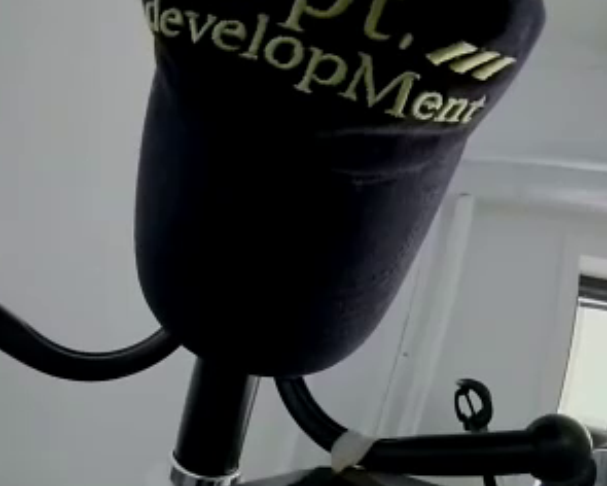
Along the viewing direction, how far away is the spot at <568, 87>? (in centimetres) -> about 150.7 centimetres
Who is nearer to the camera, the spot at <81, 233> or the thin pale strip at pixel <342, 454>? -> the thin pale strip at pixel <342, 454>
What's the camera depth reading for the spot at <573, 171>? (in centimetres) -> about 111.5 centimetres
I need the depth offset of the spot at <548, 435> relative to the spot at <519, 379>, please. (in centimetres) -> about -110.7 centimetres
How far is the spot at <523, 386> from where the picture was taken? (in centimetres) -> about 116.1 centimetres
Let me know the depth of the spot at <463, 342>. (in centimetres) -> about 135.1 centimetres
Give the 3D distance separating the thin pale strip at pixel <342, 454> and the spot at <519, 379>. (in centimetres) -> about 159.0 centimetres
